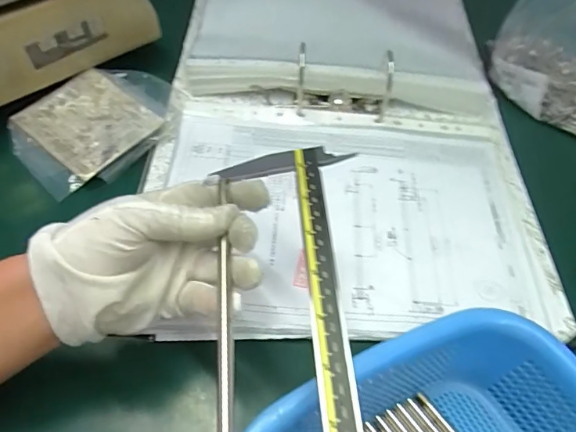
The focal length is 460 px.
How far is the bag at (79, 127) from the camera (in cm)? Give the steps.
Endpoints: (27, 169), (167, 82)
Real size ≈ 15.4 cm
Size in pixels = √((167 - 27)² + (169 - 82)²) = 165 px
Distance = focal length × real size / size in pixels = 460 × 15.4 / 165 = 42.9 cm
